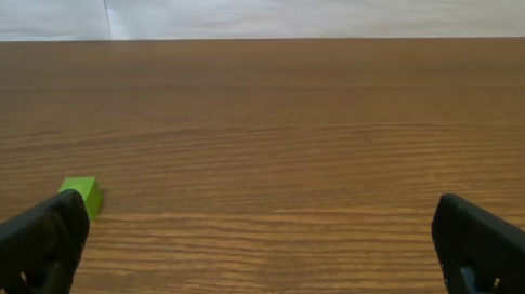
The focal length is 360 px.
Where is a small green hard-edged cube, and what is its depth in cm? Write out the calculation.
Position in the image: (88, 184)
Edges: (69, 177), (100, 206)
Span in pixels = √((100 − 69)² + (206 − 177)²) = 42 px
Physical span ≈ 3.7 cm
Distance = focal length × physical span / span in pixels = 360 × 3.7 / 42 = 31.7 cm
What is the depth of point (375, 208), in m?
0.315
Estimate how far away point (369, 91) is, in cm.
48.3
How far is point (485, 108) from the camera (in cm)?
44.9
